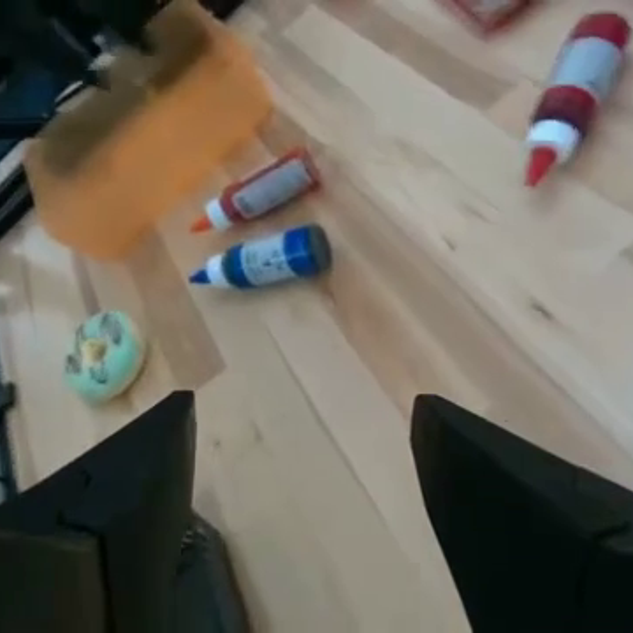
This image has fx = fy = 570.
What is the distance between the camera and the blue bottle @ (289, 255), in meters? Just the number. 0.418
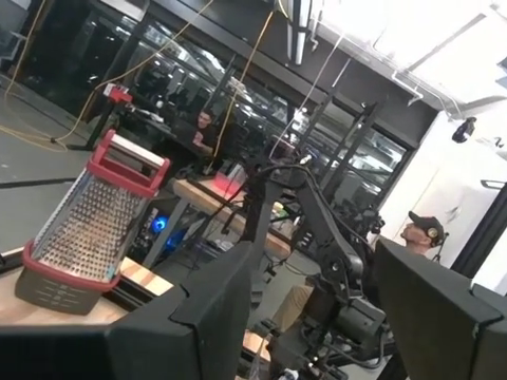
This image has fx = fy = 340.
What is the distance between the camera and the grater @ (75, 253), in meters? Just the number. 0.559
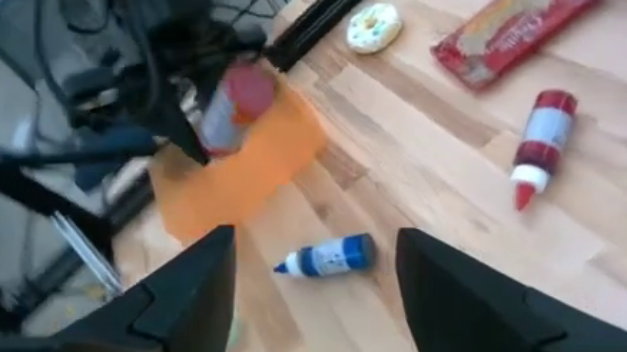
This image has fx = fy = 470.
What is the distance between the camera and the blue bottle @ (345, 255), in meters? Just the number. 0.474
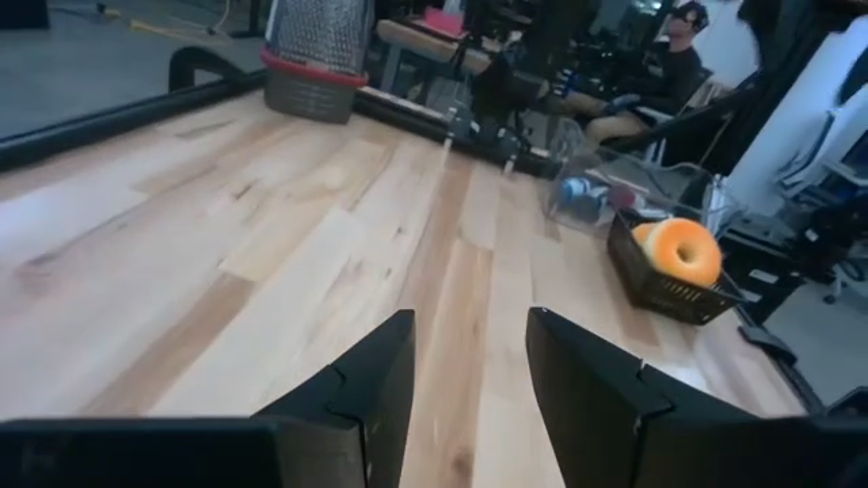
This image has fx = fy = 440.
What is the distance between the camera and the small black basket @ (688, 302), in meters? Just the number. 0.460
